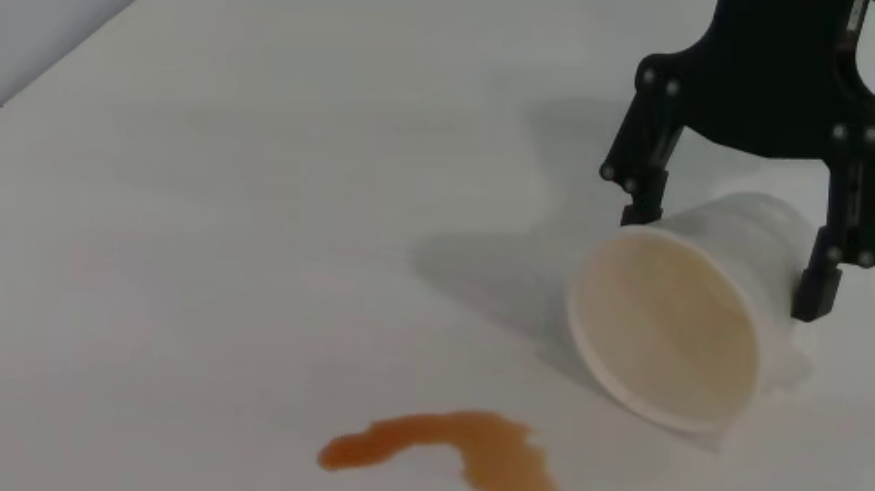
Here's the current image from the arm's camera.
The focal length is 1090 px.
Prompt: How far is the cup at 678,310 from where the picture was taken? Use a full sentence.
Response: The distance between the lens and the cup at 678,310 is 39.7 cm.

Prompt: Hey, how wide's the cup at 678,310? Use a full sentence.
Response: From the image, the width of the cup at 678,310 is estimated at 7.8 cm.

